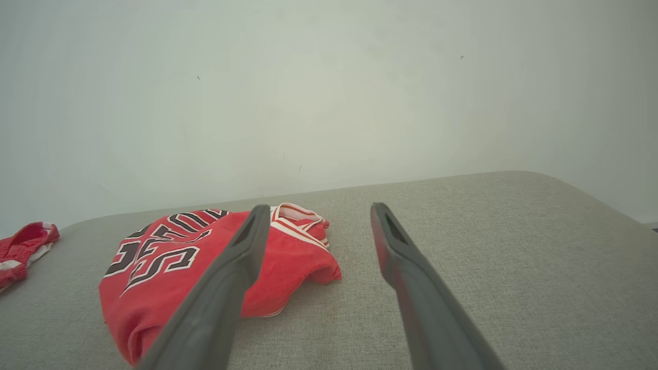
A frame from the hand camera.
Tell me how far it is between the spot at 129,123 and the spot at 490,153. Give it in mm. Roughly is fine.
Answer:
Approximately 889 mm.
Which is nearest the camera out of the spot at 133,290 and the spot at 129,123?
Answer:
The spot at 133,290.
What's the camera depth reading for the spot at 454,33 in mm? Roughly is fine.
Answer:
Approximately 496 mm.
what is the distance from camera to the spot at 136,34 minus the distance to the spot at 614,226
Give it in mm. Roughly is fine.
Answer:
Approximately 235 mm.
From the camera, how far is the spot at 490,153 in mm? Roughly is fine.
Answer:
Approximately 593 mm.
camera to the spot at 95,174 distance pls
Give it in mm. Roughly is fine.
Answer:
Approximately 672 mm.
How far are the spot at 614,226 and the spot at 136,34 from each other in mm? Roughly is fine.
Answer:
Approximately 905 mm.
